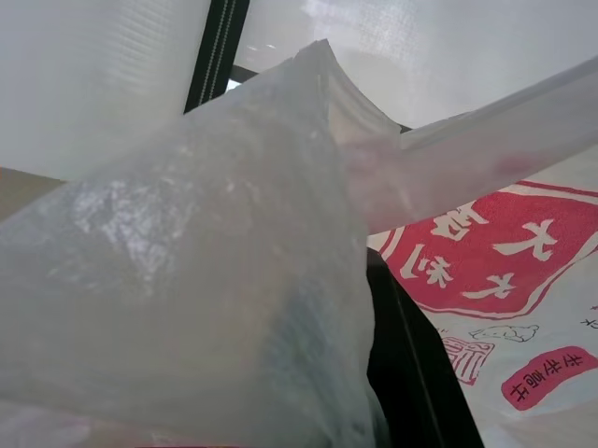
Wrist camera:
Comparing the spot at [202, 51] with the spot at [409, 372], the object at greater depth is the spot at [202, 51].
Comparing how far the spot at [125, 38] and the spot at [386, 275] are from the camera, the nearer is the spot at [386, 275].
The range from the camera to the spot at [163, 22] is 25.2 inches.
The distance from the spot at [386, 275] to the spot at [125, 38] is 28.4 inches.
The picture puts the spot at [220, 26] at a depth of 27.5 inches.
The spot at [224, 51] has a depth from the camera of 28.3 inches.
